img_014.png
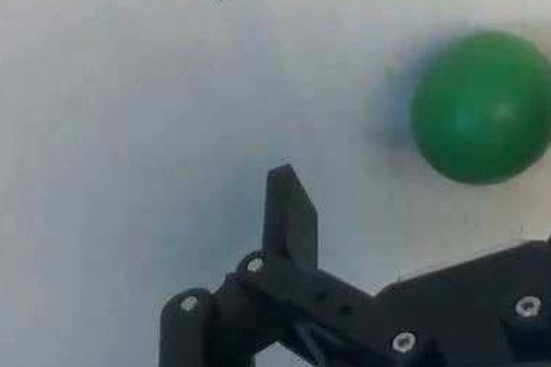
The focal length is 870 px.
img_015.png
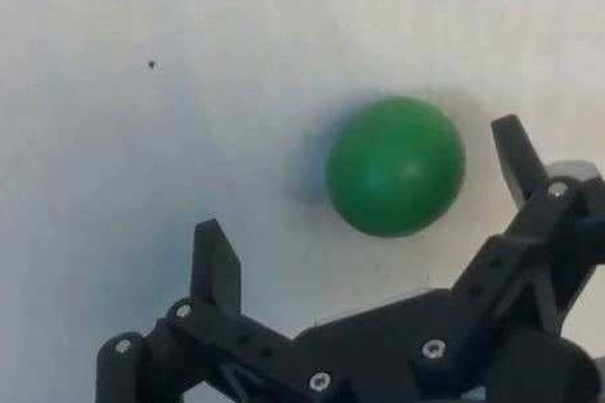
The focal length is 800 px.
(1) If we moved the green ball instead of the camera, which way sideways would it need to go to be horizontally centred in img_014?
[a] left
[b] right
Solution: [a]
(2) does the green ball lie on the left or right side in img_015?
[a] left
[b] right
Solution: [b]
